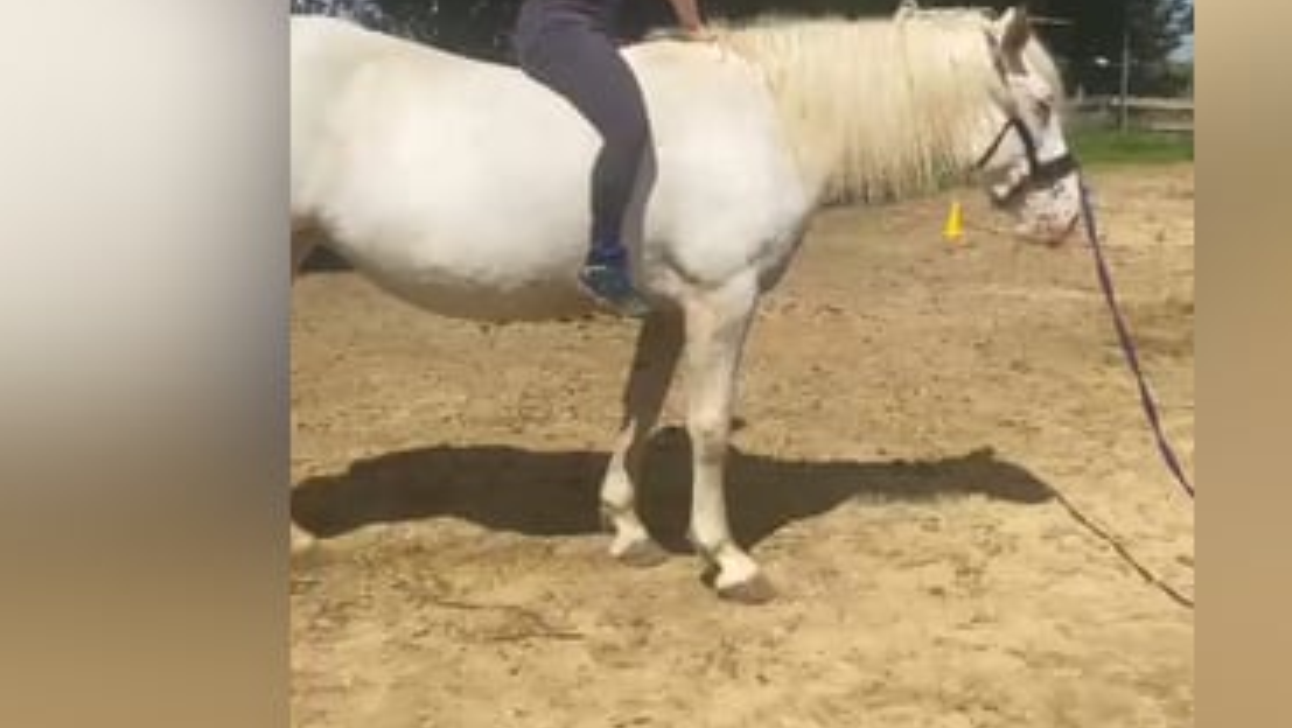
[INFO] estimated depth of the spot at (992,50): 15.4 feet.
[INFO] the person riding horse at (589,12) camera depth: 14.9 feet.
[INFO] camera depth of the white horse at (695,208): 14.9 feet.
